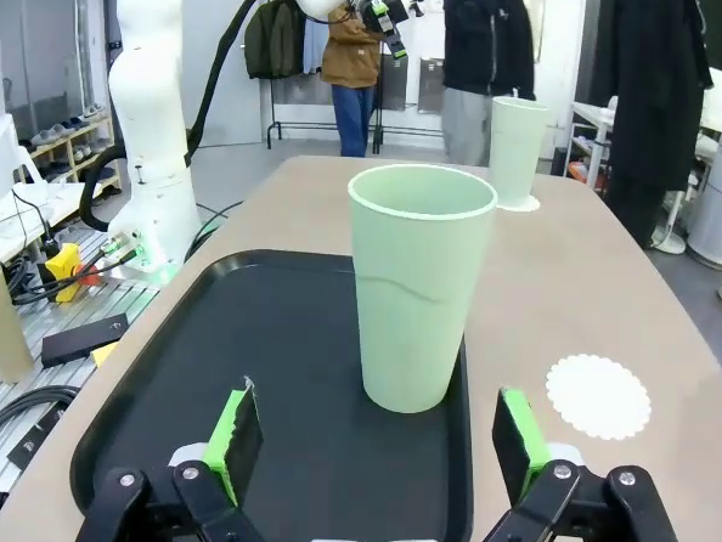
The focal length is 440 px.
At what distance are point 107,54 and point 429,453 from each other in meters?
5.50

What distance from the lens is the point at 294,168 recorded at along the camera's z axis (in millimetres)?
776

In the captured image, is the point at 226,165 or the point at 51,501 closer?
the point at 51,501

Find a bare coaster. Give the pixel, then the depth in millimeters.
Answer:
(599, 394), 320 millimeters

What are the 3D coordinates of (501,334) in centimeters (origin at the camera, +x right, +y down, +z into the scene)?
(12.9, 5.8, 38.9)

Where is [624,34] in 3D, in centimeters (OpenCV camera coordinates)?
(125.6, -114.7, 164.0)

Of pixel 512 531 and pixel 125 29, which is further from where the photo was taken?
pixel 125 29

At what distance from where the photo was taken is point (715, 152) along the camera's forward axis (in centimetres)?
215.7

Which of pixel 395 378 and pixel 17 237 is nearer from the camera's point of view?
pixel 395 378

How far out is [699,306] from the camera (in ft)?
6.35

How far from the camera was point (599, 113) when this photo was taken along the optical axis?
2.69 m

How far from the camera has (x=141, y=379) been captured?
12.42 inches

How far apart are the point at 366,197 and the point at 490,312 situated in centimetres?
21.3

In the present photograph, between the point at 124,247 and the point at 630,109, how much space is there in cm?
204.5

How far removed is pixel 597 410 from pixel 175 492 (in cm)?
32.3

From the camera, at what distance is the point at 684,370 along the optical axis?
337mm

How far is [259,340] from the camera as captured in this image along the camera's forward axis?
36.8cm

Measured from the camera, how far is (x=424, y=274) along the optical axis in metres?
0.23
